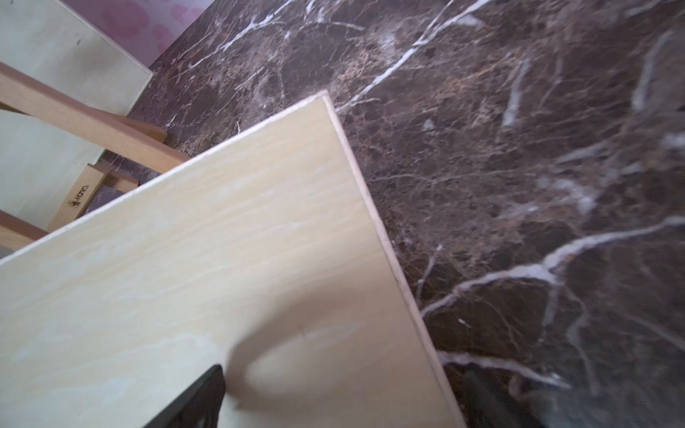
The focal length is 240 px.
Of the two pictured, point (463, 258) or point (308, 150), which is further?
point (463, 258)

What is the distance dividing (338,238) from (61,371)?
0.448 feet

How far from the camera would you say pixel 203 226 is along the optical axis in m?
0.10

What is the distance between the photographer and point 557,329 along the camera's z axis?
0.11 m

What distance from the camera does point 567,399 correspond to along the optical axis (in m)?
0.10

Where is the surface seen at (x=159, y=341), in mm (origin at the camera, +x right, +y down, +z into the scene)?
(-73, 48, 97)

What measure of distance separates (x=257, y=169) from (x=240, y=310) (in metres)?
0.05

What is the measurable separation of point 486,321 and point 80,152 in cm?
46.0

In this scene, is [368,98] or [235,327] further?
[368,98]

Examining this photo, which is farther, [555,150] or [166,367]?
[555,150]

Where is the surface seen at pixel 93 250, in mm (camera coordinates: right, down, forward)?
(-107, 15, 104)

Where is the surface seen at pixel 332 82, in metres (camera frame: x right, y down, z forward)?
(-0.007, -0.112, 0.219)

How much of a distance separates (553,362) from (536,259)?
0.04 meters

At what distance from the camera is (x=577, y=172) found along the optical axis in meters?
0.12

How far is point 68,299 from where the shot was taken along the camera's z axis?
0.11 metres

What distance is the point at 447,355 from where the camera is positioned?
5.09 inches

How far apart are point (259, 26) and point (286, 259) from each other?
12.68 inches

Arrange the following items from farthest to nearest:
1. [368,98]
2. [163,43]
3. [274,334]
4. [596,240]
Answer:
1. [163,43]
2. [368,98]
3. [596,240]
4. [274,334]

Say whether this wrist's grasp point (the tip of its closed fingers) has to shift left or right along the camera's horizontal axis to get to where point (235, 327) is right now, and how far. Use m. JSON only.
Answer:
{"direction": "left", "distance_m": 0.040}

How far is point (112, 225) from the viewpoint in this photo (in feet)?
0.33

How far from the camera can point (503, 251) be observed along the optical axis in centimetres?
12.9

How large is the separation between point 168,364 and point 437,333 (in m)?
0.13

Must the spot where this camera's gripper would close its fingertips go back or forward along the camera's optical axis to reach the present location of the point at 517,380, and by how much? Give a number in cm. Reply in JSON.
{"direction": "forward", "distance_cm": 1.9}

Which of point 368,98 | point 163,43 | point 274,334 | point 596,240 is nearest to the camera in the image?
point 274,334

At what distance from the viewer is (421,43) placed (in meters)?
0.18

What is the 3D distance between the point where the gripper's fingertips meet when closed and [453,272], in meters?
0.08

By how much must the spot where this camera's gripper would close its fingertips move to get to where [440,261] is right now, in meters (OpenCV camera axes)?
(0.058, -0.025, 0.046)
